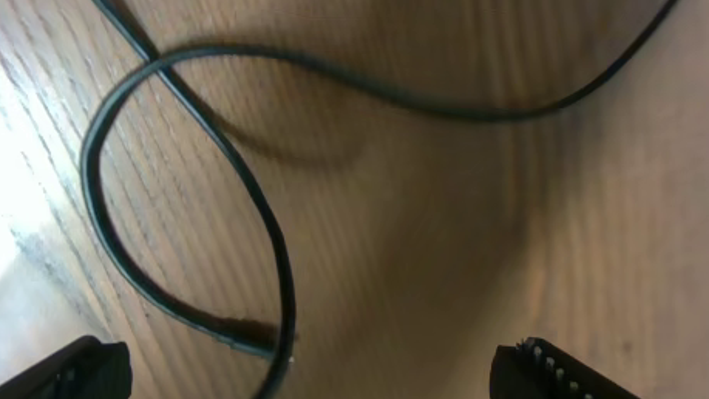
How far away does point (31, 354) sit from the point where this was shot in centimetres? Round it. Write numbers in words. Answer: nineteen centimetres
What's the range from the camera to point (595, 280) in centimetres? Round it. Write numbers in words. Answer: twenty-eight centimetres
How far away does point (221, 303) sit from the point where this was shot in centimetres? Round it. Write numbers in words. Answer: twenty-one centimetres
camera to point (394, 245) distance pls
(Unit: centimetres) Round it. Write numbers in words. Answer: twenty-three centimetres
